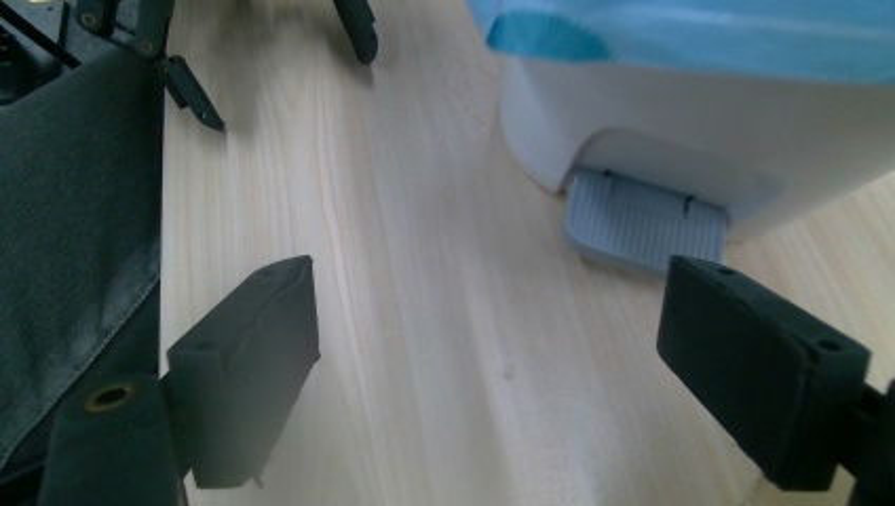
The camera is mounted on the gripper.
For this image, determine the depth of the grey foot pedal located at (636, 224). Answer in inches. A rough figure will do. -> 8 in
